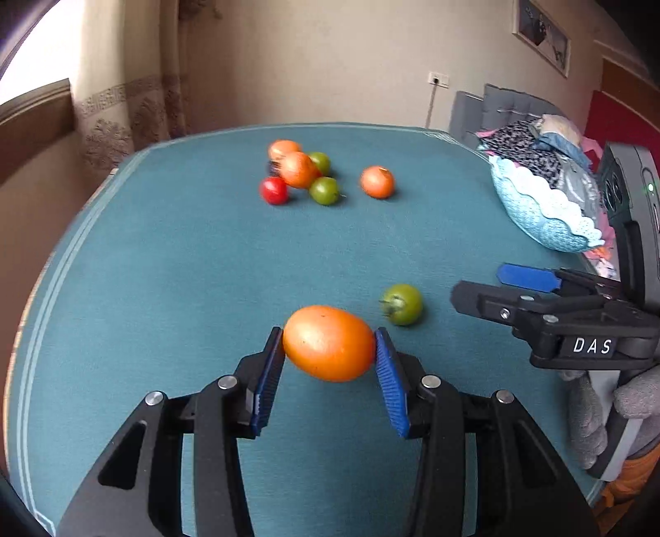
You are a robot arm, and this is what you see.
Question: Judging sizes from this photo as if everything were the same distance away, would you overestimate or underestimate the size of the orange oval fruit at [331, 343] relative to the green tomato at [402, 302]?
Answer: overestimate

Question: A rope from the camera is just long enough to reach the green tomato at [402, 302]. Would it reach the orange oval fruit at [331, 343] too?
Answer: yes

